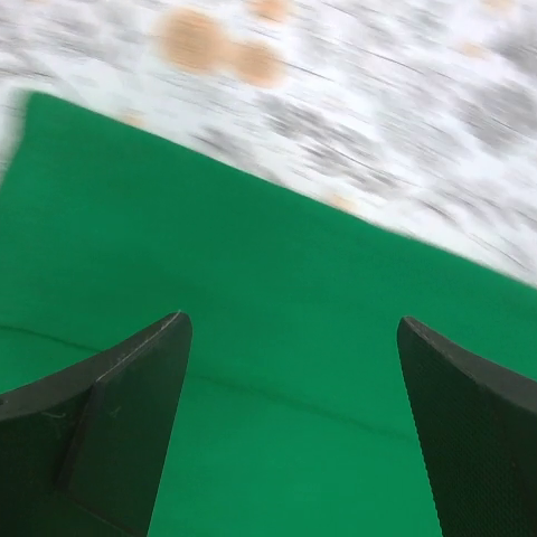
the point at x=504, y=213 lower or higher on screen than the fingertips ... Higher
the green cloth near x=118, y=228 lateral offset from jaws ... Left: 103 millimetres
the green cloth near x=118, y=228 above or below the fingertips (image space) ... Above
